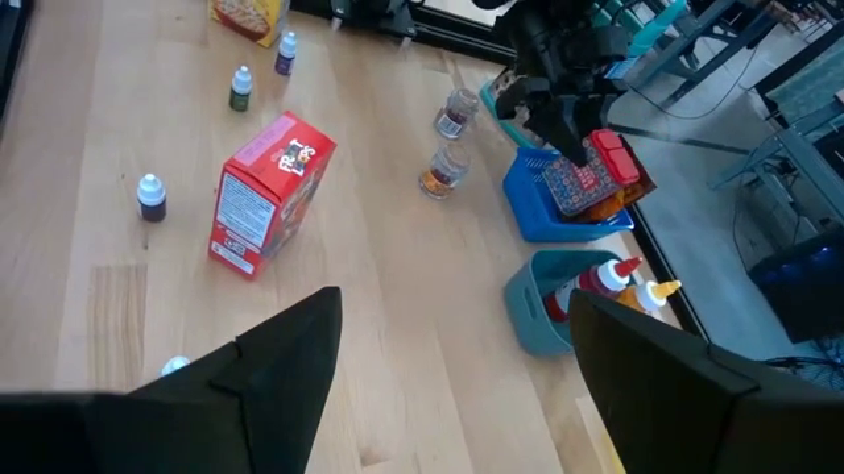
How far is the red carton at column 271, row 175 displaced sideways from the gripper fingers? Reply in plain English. It's 10.4 cm to the left.
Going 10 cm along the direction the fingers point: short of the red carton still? Yes
